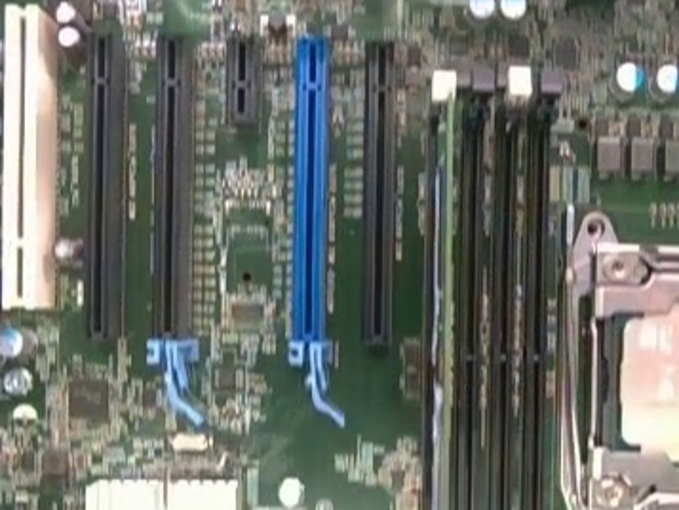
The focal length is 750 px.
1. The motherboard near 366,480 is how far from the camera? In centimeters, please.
about 22.6 centimeters
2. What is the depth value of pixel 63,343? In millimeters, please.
about 235 millimeters
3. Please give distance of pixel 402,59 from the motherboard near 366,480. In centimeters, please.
about 13.0 centimeters
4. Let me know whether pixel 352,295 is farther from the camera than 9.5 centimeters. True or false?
true
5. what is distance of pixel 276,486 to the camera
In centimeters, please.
about 22.7 centimeters
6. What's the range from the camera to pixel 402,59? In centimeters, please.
about 23.7 centimeters
